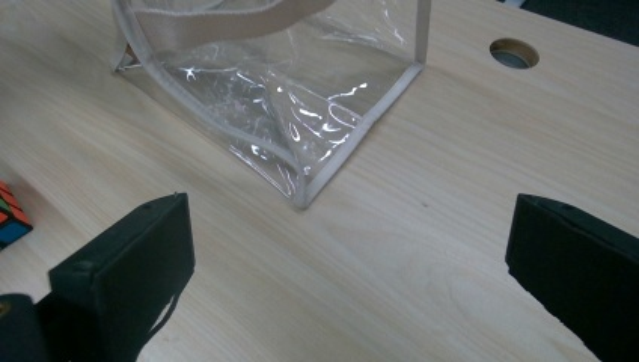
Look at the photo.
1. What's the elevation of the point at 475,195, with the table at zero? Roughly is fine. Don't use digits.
Zero centimetres
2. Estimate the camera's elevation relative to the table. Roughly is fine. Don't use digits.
Twenty-two centimetres
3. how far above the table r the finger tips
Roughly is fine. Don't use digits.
Twelve centimetres
